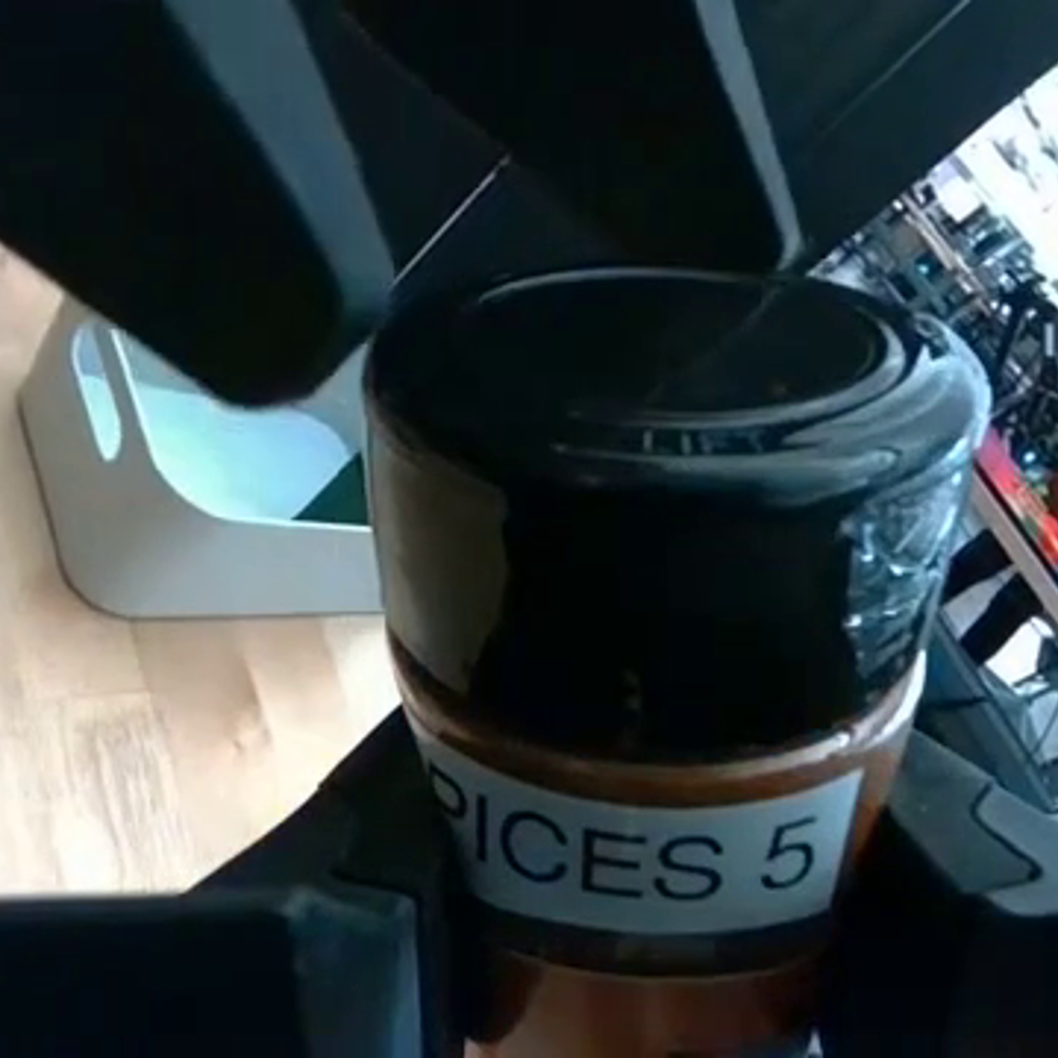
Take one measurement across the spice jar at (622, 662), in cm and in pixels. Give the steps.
Actual size ≈ 3.8 cm
Opposite edges: (395, 662), (924, 662)
Size in the image = 924 - 395 = 529 px
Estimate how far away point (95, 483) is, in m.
0.341
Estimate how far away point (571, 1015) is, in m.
0.074
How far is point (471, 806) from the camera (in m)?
0.067
